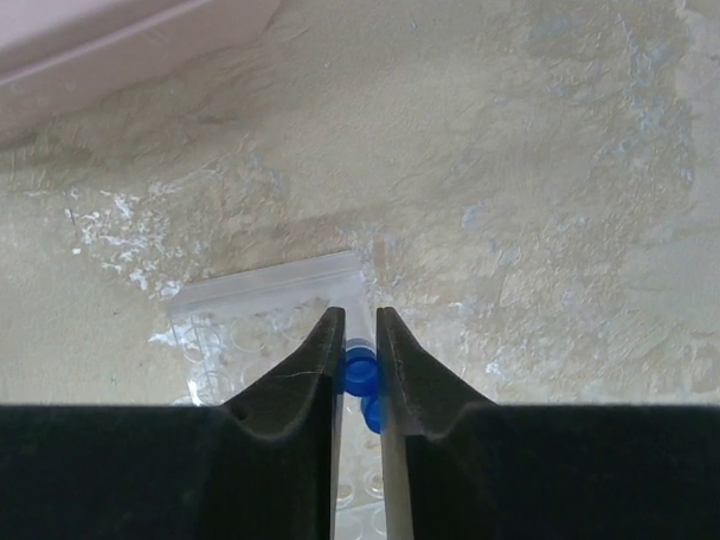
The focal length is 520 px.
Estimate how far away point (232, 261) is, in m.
0.23
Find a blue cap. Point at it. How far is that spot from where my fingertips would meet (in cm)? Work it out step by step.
Where the fingertips would meet: at (360, 317), depth ~ 15.0 cm
Blue cap: at (361, 359), depth ~ 14.0 cm
Forward = object depth - fingertip depth = 14.0 - 15.0 = -1.0 cm
Right of the fingertips ~ 0.0 cm
Down from the fingertips ~ 1.1 cm
Total distance = sqrt(forward**2 + right**2 + down**2) = sqrt((-1.0)**2 + 0.0**2 + 1.1**2) = 1.5 cm
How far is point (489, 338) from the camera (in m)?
0.24
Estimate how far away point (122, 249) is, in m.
0.22
